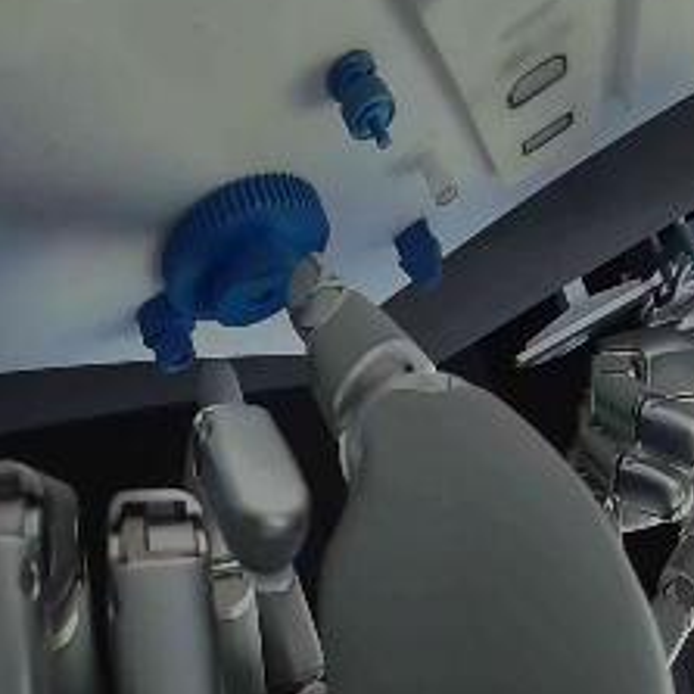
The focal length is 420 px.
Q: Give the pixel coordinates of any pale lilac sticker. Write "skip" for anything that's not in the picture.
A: skip
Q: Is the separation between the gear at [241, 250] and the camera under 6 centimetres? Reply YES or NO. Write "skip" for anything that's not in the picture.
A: NO.
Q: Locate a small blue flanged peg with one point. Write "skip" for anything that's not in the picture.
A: [362, 94]
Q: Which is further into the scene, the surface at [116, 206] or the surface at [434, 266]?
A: The surface at [434, 266].
